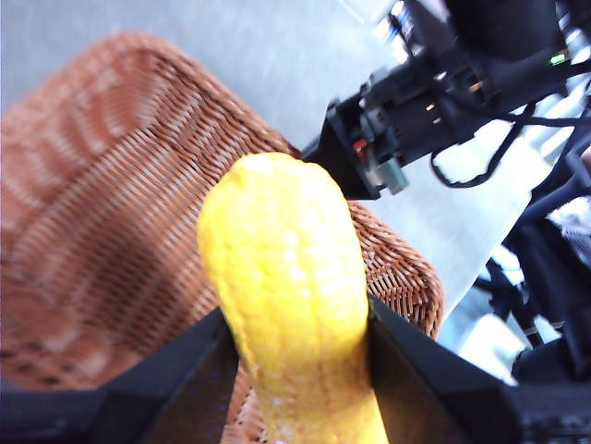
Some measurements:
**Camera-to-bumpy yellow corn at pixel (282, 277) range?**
9.1 cm.

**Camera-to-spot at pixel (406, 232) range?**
53.1 cm.

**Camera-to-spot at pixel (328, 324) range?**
9.7 cm.

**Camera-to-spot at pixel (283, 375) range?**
10.3 cm.

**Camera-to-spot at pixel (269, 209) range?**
9.1 cm.

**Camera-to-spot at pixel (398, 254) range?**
35.1 cm.

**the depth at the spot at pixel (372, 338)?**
10.4 cm.

